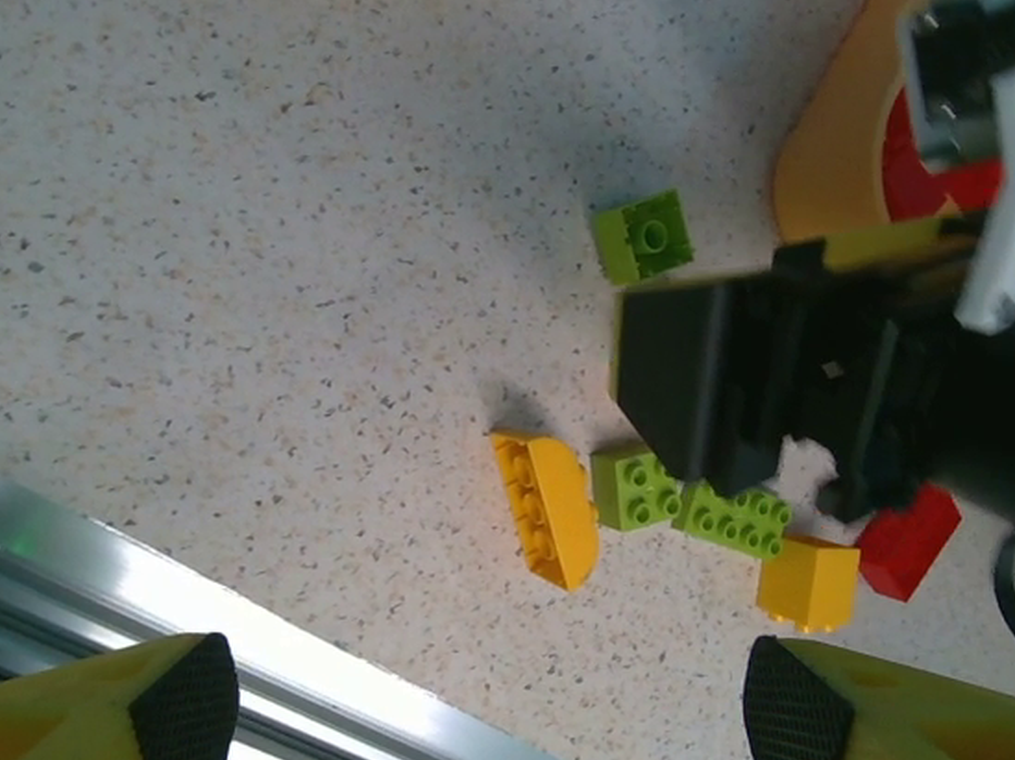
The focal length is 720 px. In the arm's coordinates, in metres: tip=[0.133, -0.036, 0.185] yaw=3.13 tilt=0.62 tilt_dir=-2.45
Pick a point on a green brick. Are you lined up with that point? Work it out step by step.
Green brick: pixel (635, 492)
Where the gripper would land if lowered straight down: (250, 470)
Error right in the image ≈ 0.152 m
Error up in the image ≈ -0.018 m
Image right, in the arm's axes = (cos(yaw), sin(yaw)) = (cos(3.13), sin(3.13)) = (-1.000, 0.012)
Image up, in the arm's axes = (-sin(yaw), cos(yaw)) = (-0.012, -1.000)
Move = error right × image right + error up × image up = 0.152 × (-1.000, 0.012) + (-0.018) × (-0.012, -1.000) = (-0.152, 0.020) m
Target = tip + move = (0.133, -0.036) + (-0.152, 0.020) = (-0.019, -0.016) m
Length of the move = √((-0.152)² + 0.020²) = 0.153 m
Lined up (within 0.02 m)? 0.153 ≥ 0.02, so no
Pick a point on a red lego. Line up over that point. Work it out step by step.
Red lego: pixel (901, 544)
Where the gripper would land if lowered straight down: (250, 470)
Error right in the image ≈ 0.330 m
Error up in the image ≈ -0.063 m
Image right, in the arm's axes = (cos(yaw), sin(yaw)) = (cos(3.13), sin(3.13)) = (-1.000, 0.012)
Image up, in the arm's axes = (-sin(yaw), cos(yaw)) = (-0.012, -1.000)
Move = error right × image right + error up × image up = 0.330 × (-1.000, 0.012) + (-0.063) × (-0.012, -1.000) = (-0.329, 0.067) m
Target = tip + move = (0.133, -0.036) + (-0.329, 0.067) = (-0.196, 0.031) m
Length of the move = √((-0.329)² + 0.067²) = 0.336 m
Lined up already (within 0.02 m)? 0.336 ≥ 0.02, so no
